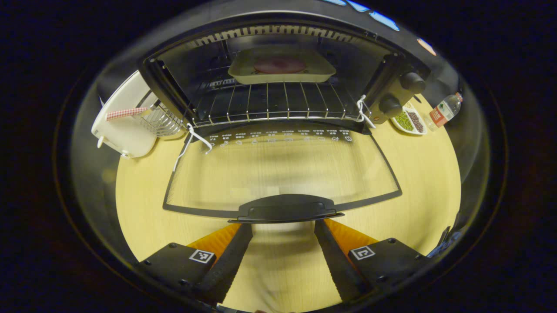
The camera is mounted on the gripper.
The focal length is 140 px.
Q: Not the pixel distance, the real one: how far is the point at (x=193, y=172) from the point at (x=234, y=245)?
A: about 0.153 meters
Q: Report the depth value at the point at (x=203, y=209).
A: about 0.163 meters
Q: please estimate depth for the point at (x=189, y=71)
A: about 0.125 meters
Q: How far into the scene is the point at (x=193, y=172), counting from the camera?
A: about 0.189 meters
